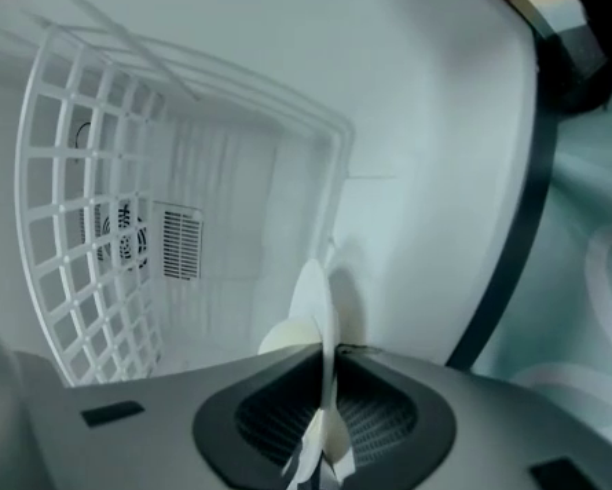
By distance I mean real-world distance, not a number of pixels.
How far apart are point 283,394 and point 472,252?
0.09 meters

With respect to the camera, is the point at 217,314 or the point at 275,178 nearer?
the point at 275,178

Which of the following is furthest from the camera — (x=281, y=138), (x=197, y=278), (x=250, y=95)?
(x=197, y=278)

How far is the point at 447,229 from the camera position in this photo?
0.07 m

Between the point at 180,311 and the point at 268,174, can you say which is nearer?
the point at 268,174

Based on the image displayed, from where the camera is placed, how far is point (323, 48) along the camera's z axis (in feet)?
0.28

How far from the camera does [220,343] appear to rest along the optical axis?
0.934ft

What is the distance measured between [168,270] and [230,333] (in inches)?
4.76

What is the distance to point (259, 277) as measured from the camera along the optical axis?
0.26 m

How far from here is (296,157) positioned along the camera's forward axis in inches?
8.57

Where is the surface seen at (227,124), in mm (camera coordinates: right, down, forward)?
(-88, -131, 205)

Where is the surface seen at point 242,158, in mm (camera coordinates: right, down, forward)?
(-71, -94, 217)

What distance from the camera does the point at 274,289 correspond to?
0.857ft

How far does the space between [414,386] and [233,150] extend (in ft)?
0.81

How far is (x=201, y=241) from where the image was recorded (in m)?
0.24

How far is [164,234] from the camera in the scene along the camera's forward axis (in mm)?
235

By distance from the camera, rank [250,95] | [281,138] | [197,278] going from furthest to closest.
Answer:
1. [197,278]
2. [281,138]
3. [250,95]

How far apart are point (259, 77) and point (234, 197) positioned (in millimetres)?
134

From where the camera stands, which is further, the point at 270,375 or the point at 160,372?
the point at 160,372

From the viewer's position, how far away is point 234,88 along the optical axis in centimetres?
14.1

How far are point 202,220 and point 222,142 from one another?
9.2 centimetres

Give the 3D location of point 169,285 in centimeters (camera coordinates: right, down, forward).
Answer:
(-18.4, 5.4, 25.5)

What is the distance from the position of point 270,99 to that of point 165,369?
34.1 centimetres
